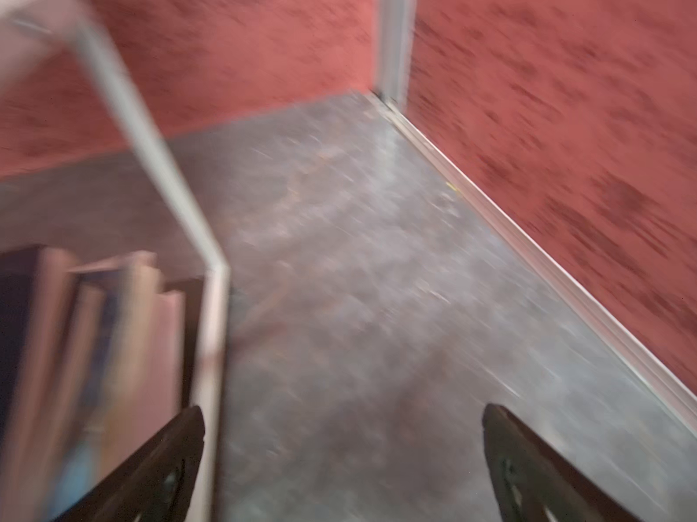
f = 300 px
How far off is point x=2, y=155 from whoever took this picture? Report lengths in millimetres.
341
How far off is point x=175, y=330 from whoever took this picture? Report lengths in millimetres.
203
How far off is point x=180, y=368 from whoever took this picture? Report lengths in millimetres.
192
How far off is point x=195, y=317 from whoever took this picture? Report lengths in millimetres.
213
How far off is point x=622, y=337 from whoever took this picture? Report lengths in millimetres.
250
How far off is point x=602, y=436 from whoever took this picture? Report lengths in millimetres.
167
